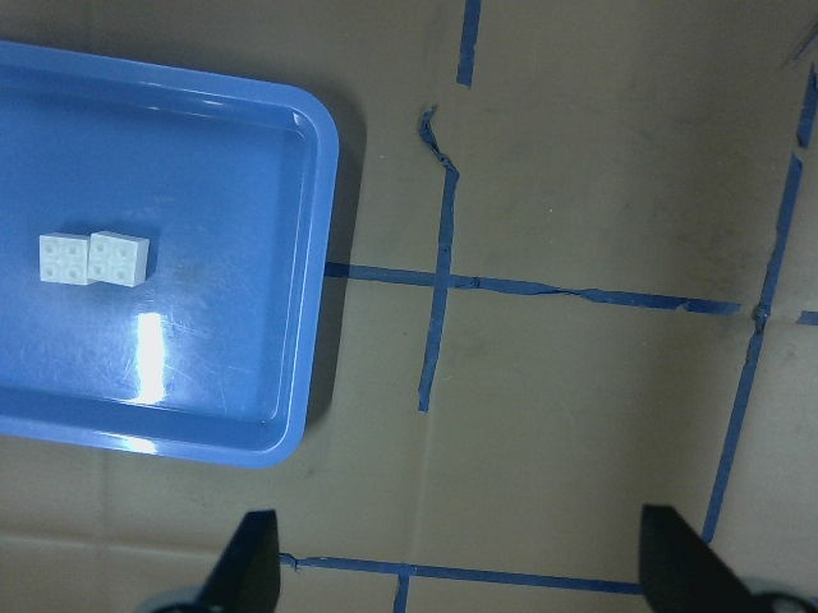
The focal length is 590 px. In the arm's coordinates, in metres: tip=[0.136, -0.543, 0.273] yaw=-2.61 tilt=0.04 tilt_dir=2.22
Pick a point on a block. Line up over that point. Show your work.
Block: at (118, 256)
Going straight down, the gripper lands at: (426, 327)
Offset right in the image: about -0.212 m
Offset up in the image: about 0.058 m
Image right, in the arm's axes = (cos(yaw), sin(yaw)) = (cos(-2.61), sin(-2.61)) = (-0.862, -0.507)
Image up, in the arm's axes = (-sin(yaw), cos(yaw)) = (0.507, -0.862)
Move = offset right * image right + offset up * image up = -0.212 * (-0.862, -0.507) + 0.058 * (0.507, -0.862) = (0.212, 0.057) m
Goal = tip + move = (0.136, -0.543) + (0.212, 0.057) = (0.348, -0.486) m
Distance to move = sqrt(0.212^2 + 0.057^2) = 0.220 m
Lined up to begin with (within 0.02 m)? 0.220 >= 0.02, so no
